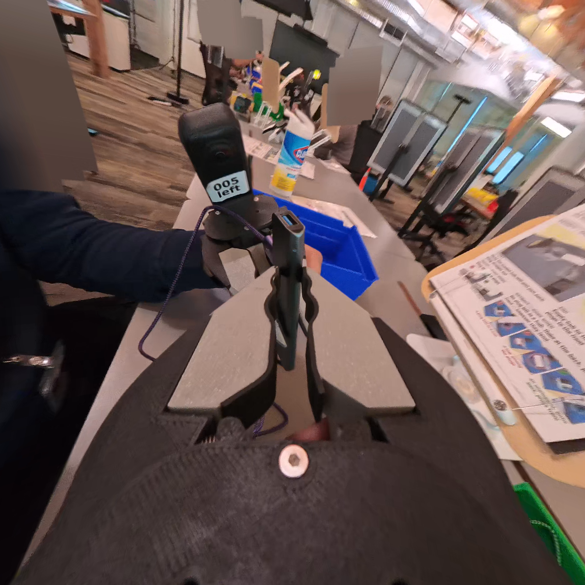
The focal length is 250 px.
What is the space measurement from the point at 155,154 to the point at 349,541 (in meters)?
3.224

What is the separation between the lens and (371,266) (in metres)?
0.473

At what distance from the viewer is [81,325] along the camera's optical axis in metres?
0.438

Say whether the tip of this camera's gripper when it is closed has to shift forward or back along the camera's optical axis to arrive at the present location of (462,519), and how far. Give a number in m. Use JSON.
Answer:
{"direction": "back", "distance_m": 0.110}

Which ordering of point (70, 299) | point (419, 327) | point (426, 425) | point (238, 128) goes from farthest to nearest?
point (70, 299)
point (419, 327)
point (238, 128)
point (426, 425)

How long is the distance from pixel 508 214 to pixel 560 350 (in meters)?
0.683

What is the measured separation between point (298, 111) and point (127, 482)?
0.880 meters

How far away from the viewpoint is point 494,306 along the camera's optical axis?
36.9 cm

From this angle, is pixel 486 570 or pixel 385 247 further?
pixel 385 247

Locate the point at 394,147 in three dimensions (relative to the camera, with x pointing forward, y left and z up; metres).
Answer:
(1.255, -0.521, 0.744)

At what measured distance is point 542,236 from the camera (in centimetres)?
38.3

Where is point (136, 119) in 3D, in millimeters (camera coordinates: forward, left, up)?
(3069, 1949, 2162)

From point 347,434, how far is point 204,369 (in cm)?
4.4

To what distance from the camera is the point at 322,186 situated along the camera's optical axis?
111.2 cm

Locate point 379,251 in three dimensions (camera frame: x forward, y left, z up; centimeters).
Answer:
(80.3, -28.5, 13.4)

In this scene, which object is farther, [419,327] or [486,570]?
[419,327]

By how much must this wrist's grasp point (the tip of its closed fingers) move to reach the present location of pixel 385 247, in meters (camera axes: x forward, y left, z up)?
(0.689, -0.321, 0.139)

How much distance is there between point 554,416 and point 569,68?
6765mm

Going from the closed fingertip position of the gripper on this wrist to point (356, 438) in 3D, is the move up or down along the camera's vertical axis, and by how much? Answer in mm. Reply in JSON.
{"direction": "down", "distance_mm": 48}

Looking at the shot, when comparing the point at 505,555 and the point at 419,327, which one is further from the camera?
the point at 419,327

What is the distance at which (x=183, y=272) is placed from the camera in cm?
31.9

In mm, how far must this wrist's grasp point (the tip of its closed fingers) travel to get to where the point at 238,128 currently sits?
117

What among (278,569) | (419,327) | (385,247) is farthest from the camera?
(385,247)

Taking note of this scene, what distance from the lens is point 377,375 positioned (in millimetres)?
72

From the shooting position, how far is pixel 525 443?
272mm

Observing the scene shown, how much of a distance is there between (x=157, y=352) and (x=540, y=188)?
104.1 cm

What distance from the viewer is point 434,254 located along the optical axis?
10.854 feet
